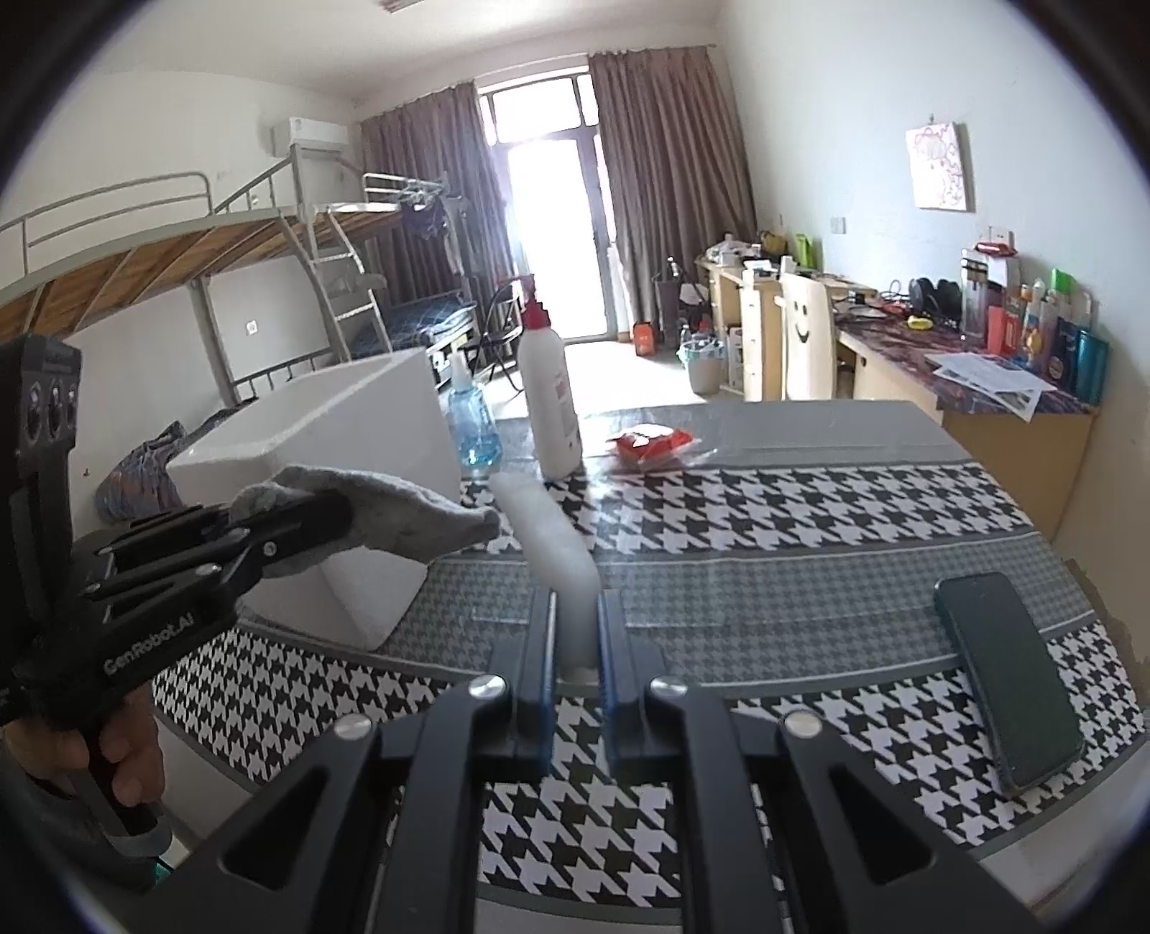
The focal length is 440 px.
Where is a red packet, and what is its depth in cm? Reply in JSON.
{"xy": [651, 442], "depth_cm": 42.0}
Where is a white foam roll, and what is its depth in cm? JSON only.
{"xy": [550, 532], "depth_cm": 14.5}
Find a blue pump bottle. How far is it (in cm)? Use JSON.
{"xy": [471, 424], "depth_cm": 46.8}
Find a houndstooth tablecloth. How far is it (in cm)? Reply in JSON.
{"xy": [755, 504], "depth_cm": 35.0}
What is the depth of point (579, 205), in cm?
321.9
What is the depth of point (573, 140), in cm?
290.1
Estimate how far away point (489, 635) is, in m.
0.277
